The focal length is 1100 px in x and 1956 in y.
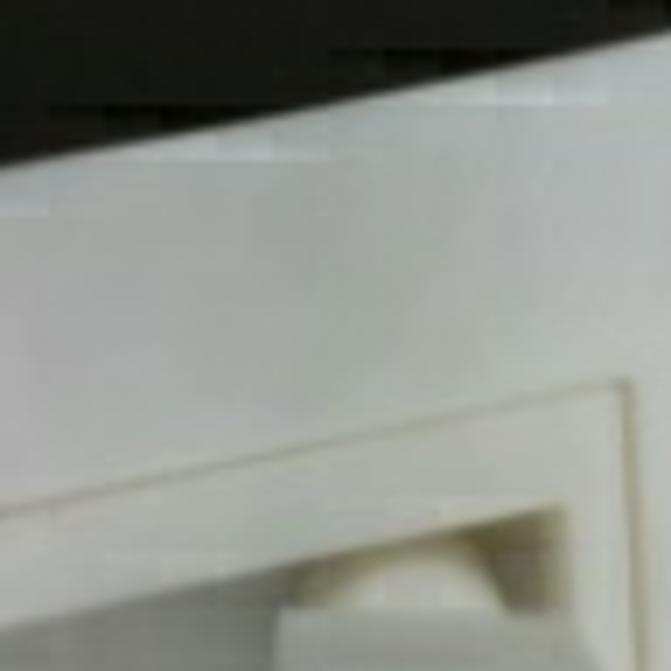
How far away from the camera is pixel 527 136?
4.64 inches

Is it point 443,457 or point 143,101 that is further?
point 143,101

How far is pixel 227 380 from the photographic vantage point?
0.391ft

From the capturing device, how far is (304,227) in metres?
0.118

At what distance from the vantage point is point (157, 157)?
0.118 metres

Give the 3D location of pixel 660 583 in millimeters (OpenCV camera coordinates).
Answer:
(36, 15, 119)

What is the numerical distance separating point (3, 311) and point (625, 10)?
8.1 cm

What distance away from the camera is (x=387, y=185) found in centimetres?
11.8

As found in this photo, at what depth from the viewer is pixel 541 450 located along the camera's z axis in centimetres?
11.9

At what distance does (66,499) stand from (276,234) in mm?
28

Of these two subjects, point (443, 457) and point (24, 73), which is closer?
point (443, 457)

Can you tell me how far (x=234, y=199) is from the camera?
118 mm

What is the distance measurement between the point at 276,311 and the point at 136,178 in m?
0.017

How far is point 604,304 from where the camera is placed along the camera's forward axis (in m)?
0.118

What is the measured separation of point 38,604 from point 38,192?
0.025m

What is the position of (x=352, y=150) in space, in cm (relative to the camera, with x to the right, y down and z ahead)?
(0.2, -1.1, 11.8)
